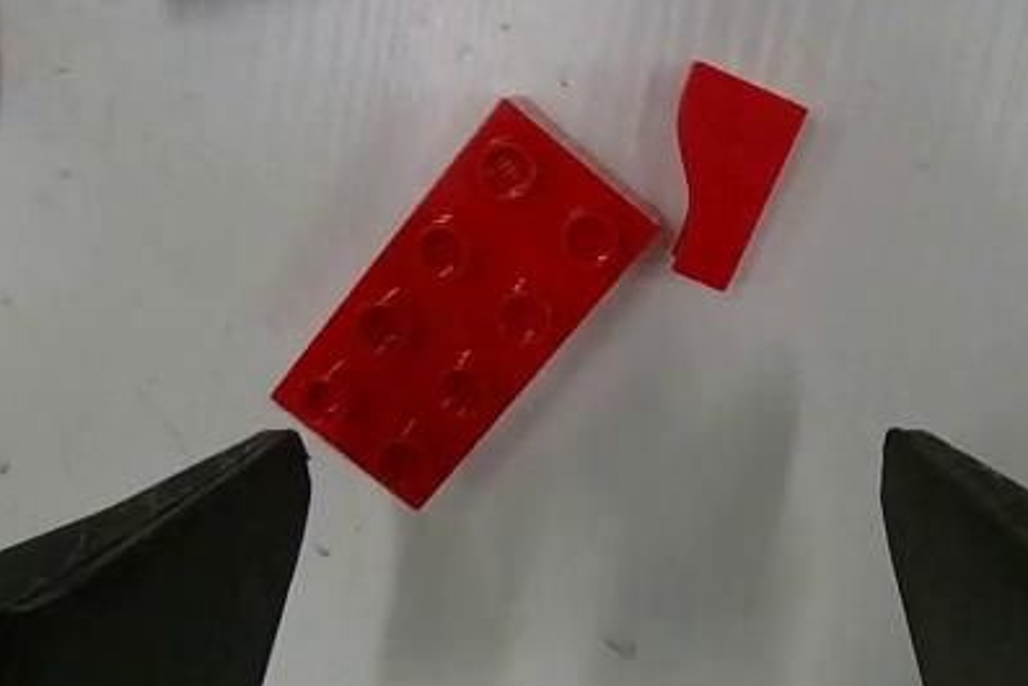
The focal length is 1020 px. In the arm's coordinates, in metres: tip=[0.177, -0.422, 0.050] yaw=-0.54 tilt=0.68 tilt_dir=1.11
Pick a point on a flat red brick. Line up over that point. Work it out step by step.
Flat red brick: at (469, 298)
Going straight down, the gripper lands at: (606, 391)
Gap right in the image ≈ -0.020 m
Gap up in the image ≈ 0.020 m
Image right, in the arm's axes = (cos(yaw), sin(yaw)) = (cos(-0.54), sin(-0.54)) = (0.858, -0.514)
Image up, in the arm's axes = (-sin(yaw), cos(yaw)) = (0.514, 0.858)
Move = gap right · image right + gap up · image up = -0.020 · (0.858, -0.514) + 0.020 · (0.514, 0.858) = (-0.007, 0.027) m
Goal = tip + move = (0.177, -0.422) + (-0.007, 0.027) = (0.170, -0.395) m
Length of the move = √((-0.007)² + 0.027²) = 0.028 m
Lined up before moving (within 0.02 m)? 0.028 ≥ 0.02, so no
